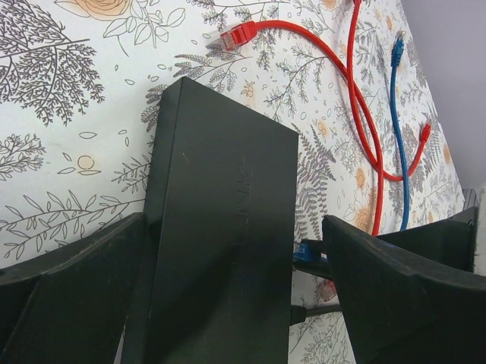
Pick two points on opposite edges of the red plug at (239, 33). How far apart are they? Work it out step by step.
Real size ≈ 1.2 cm
Endpoints: (236, 27), (244, 43)
Size in the image = √((244 − 236)² + (43 − 27)²) = 18 px
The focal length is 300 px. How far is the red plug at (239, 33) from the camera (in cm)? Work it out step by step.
Distance = focal length × real size ÷ size in the image = 300 × 1.2 ÷ 18 = 20.0 cm
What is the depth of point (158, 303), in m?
0.133
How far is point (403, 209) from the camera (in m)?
0.395
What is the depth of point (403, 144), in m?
0.422
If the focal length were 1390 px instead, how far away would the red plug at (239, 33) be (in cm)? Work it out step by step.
Distance = focal length × real size ÷ size in the image = 1390 × 1.2 ÷ 18 = 92.7 cm
